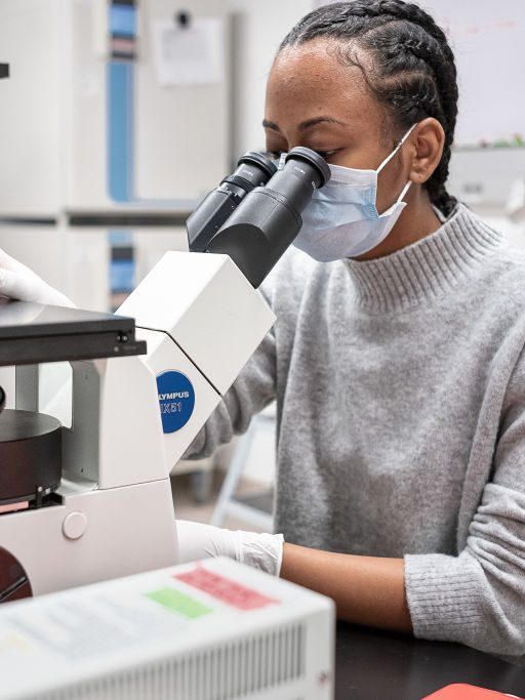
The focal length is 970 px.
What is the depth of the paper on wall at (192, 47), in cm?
314.3
